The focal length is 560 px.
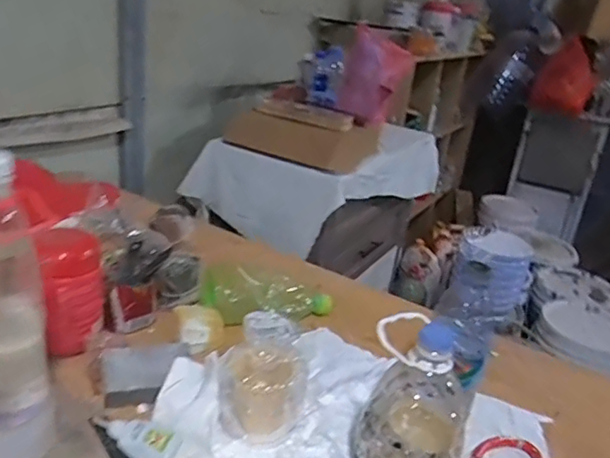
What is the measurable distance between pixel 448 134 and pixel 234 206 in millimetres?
1663

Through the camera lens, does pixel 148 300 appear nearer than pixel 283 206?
Yes

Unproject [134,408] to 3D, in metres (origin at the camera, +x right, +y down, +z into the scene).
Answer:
(-0.180, 0.190, 0.593)

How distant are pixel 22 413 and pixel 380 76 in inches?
51.77

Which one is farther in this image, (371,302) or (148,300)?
(371,302)

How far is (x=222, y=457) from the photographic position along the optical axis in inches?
21.81

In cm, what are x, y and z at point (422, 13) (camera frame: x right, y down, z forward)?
(49.7, -91.1, 237.1)

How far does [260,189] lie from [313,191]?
0.152 metres

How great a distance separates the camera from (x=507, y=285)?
1.799m

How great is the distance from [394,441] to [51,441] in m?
0.326

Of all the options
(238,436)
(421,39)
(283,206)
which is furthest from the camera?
(421,39)

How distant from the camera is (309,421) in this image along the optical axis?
616 millimetres

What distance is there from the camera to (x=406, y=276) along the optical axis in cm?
221.5

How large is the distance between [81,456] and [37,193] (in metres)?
0.574

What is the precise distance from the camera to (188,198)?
1.611 m

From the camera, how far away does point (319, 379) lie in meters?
0.691

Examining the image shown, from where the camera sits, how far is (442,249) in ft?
8.424

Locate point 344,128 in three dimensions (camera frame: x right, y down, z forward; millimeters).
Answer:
(105, -270, 1505)

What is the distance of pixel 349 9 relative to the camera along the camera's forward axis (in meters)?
2.281

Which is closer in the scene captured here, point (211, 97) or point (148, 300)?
point (148, 300)

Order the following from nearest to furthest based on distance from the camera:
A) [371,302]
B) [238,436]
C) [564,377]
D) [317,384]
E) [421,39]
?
1. [238,436]
2. [317,384]
3. [564,377]
4. [371,302]
5. [421,39]

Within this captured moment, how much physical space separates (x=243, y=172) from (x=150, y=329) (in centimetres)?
73.2

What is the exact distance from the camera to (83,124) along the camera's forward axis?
1.302m
